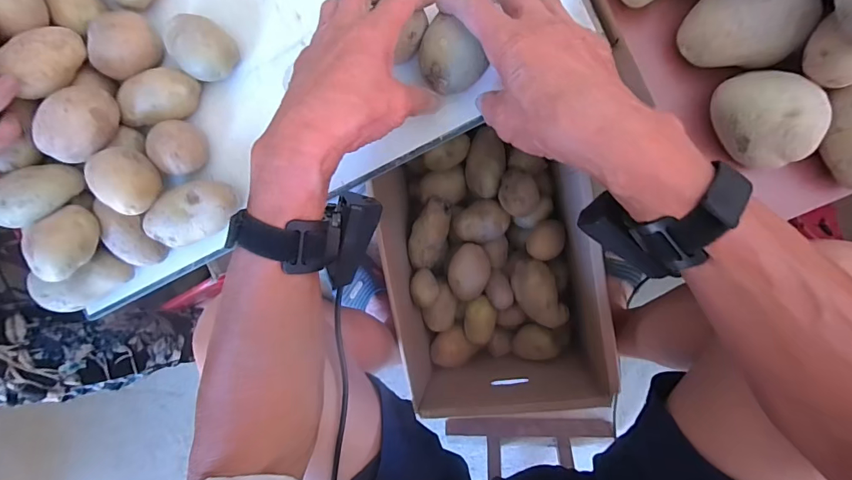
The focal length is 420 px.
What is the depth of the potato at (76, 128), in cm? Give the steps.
Endpoints: (32, 123), (119, 123)
Actual span ≈ 7.7 cm
Apparent span = 119 − 32 = 87 px
Distance = focal length × actual span / apparent span = 420 × 7.7 / 87 = 37.2 cm
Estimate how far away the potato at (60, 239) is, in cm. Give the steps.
Endpoints: (26, 264), (99, 224)
Actual span ≈ 7.6 cm
Apparent span = √((99 − 26)² + (264 − 224)²) = 83 px
Distance = focal length × actual span / apparent span = 420 × 7.6 / 83 = 38.5 cm
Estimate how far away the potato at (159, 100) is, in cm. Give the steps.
Endpoints: (117, 102), (201, 85)
Actual span ≈ 8.2 cm
Apparent span = √((201 − 117)² + (102 − 85)²) = 86 px
Distance = focal length × actual span / apparent span = 420 × 8.2 / 86 = 40.0 cm
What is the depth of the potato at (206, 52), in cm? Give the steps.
Endpoints: (166, 22), (232, 72)
Actual span ≈ 7.6 cm
Apparent span = √((232 − 166)² + (72 − 22)²) = 83 px
Distance = focal length × actual span / apparent span = 420 × 7.6 / 83 = 38.5 cm
